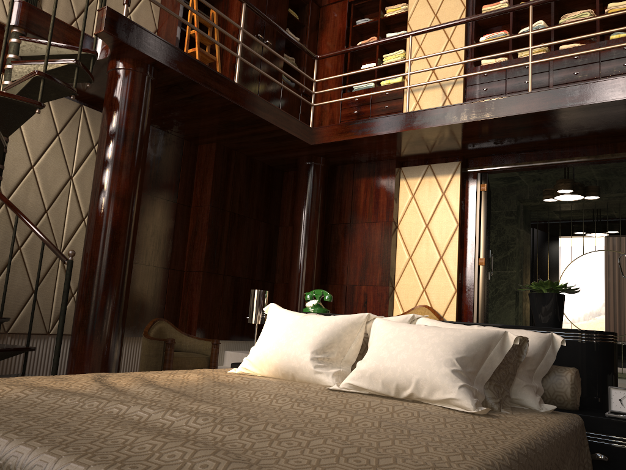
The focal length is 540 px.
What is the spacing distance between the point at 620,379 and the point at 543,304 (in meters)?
3.71

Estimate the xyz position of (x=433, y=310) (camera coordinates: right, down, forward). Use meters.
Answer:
(1.04, 0.66, 4.71)

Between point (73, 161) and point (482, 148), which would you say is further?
point (482, 148)

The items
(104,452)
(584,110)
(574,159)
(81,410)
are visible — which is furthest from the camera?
(574,159)

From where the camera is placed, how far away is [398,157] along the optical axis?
5146 mm

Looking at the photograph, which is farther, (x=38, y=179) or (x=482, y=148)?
(x=482, y=148)

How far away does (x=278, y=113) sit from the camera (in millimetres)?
4577

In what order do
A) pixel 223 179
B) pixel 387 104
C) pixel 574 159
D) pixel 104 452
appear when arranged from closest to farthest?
pixel 104 452 < pixel 574 159 < pixel 223 179 < pixel 387 104

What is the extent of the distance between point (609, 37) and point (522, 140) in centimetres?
132

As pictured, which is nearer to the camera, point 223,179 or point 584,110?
point 584,110

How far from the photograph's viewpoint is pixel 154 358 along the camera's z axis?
3.82 metres

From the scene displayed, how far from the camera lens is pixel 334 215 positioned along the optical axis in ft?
18.0

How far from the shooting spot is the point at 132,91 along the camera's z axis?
11.5ft

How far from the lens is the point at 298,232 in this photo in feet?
17.1

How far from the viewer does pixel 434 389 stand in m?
1.66

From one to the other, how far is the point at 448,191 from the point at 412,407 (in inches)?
140

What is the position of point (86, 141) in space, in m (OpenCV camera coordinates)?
(-1.77, -0.73, 4.24)

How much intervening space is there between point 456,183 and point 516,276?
1.77 meters

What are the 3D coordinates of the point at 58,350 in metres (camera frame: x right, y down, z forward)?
(-1.52, 0.69, 3.24)

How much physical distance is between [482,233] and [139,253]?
3017 mm

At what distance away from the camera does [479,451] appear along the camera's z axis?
3.62 ft

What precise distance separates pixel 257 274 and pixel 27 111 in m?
2.95

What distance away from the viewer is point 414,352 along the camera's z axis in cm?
175
